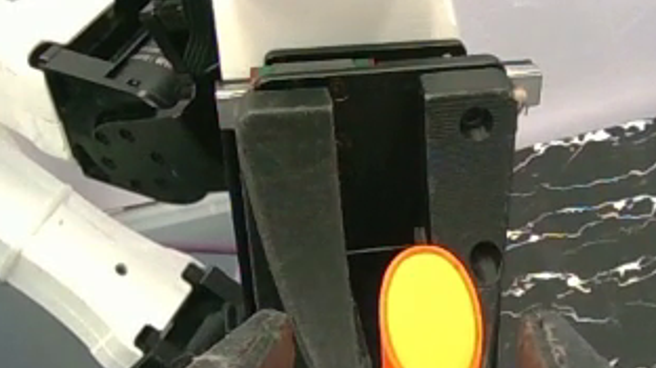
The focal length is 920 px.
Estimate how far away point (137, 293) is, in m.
0.484
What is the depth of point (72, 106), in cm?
33.3
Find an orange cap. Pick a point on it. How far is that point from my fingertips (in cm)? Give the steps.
Where the fingertips would meet: at (401, 328), depth ≈ 14.9 cm
Orange cap: at (432, 316), depth ≈ 13.9 cm
Forward = object depth - fingertip depth = 13.9 - 14.9 = -1.0 cm
Right of the fingertips ≈ 0.5 cm
Down from the fingertips ≈ -0.3 cm
Straight-line distance = sqrt(forward^2 + right^2 + down^2) = sqrt((-1.0)^2 + 0.5^2 + (-0.3)^2) = 1.2 cm
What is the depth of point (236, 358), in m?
0.116
